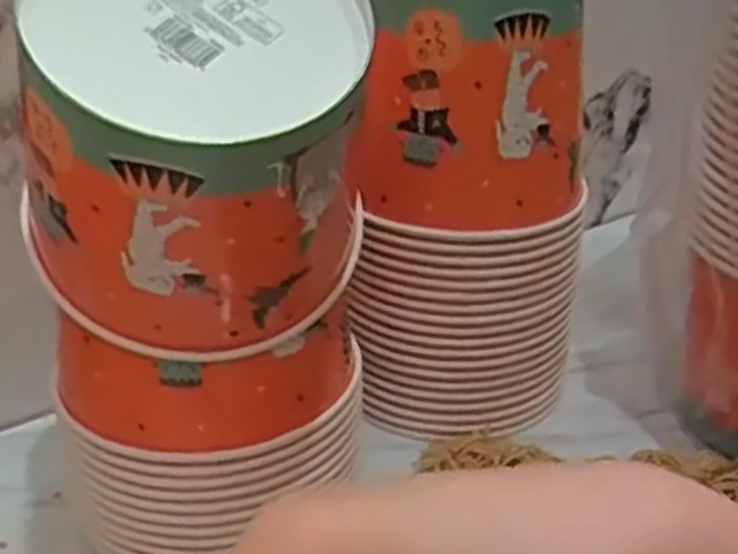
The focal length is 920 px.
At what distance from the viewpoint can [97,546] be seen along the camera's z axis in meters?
0.497

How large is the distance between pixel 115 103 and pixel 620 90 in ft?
1.907

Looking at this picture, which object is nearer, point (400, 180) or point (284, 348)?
point (284, 348)

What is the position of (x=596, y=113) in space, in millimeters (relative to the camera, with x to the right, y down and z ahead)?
(201, -144, 803)

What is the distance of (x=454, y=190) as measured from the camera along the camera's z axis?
0.508 metres

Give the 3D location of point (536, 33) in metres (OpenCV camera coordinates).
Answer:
(0.088, -0.128, 0.479)

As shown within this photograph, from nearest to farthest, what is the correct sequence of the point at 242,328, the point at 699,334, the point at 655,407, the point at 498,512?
1. the point at 498,512
2. the point at 242,328
3. the point at 699,334
4. the point at 655,407

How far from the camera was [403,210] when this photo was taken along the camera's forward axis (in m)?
0.523

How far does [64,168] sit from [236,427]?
156 mm

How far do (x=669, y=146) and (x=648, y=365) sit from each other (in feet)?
0.538

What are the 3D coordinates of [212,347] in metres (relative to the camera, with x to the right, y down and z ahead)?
(-0.071, 0.032, 0.420)

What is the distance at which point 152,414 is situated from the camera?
1.428 ft

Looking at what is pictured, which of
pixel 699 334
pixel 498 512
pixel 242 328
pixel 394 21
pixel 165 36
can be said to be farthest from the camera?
pixel 699 334

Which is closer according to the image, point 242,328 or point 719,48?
point 242,328

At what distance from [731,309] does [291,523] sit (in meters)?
0.382

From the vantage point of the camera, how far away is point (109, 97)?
1.063ft

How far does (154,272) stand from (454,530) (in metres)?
0.220

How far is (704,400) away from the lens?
21.73 inches

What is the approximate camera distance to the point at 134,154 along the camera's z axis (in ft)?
1.071

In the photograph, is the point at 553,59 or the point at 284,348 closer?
the point at 284,348

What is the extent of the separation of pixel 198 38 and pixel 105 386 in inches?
7.00

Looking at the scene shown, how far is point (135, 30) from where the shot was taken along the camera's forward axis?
0.352 meters

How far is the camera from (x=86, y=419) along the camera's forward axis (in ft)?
1.502
